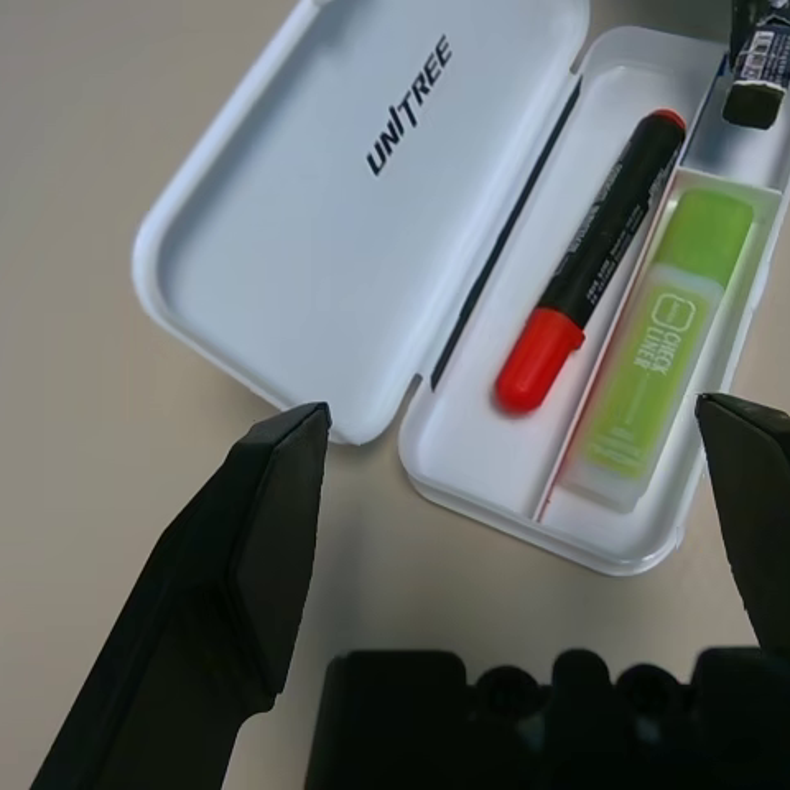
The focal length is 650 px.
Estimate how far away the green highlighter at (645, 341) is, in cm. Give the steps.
Real span ~ 2.5 cm
Endpoints: (618, 330), (694, 361)
Span in pixels = sqrt((694 - 618)**2 + (361 - 330)**2) = 82 px
Depth = focal length * real span / span in pixels = 650 * 2.5 / 82 = 19.8 cm
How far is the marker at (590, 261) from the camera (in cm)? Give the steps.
Real span ~ 1.7 cm
Endpoints: (569, 249), (613, 274)
Span in pixels = sqrt((613 - 569)**2 + (274 - 249)**2) = 51 px
Depth = focal length * real span / span in pixels = 650 * 1.7 / 51 = 21.7 cm
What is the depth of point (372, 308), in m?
0.19
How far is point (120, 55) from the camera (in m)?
0.29
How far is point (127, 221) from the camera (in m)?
0.25
